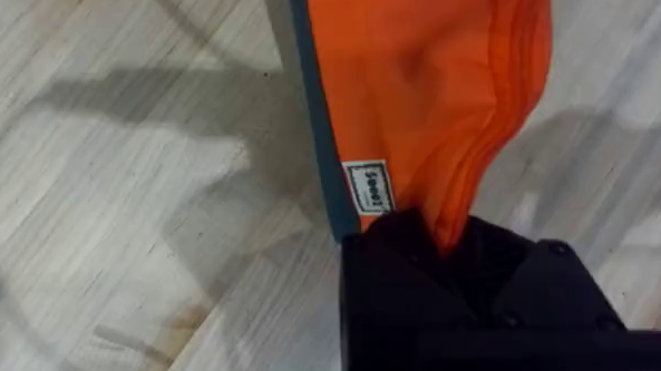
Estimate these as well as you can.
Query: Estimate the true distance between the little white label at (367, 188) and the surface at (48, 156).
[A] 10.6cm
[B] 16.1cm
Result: B
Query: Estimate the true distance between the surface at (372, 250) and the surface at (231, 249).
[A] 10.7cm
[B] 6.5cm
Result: A
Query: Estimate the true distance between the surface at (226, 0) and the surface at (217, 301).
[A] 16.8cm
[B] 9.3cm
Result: A
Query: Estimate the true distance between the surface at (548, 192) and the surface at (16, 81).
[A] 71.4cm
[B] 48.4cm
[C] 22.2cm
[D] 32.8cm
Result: D
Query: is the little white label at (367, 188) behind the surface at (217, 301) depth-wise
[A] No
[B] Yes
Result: A
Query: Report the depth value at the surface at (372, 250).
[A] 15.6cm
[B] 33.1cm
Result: A
